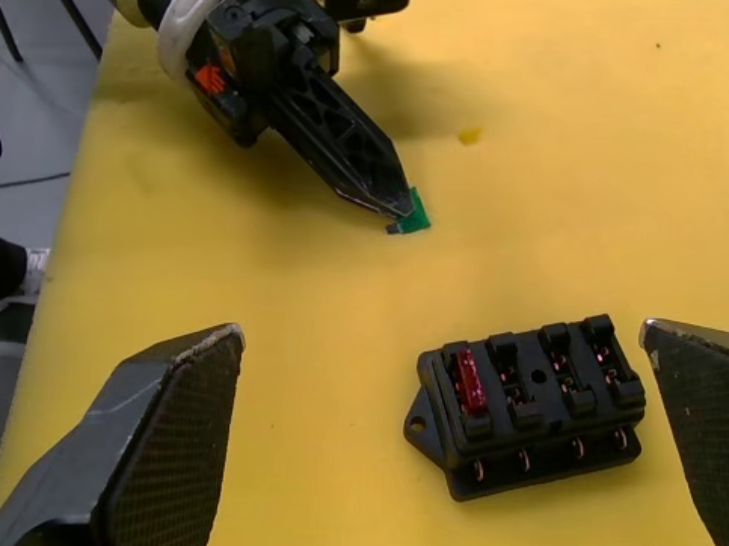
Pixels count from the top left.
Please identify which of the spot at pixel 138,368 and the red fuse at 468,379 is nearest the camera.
It's the spot at pixel 138,368.
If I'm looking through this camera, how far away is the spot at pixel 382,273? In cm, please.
23.6 cm.
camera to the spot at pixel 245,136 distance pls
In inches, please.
Roughly 10.4 in.
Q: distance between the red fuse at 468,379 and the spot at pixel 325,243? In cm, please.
Around 9.8 cm.
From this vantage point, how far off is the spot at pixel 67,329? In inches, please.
It's roughly 9.0 in from the lens.
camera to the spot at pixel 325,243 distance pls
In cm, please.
24.5 cm from the camera.
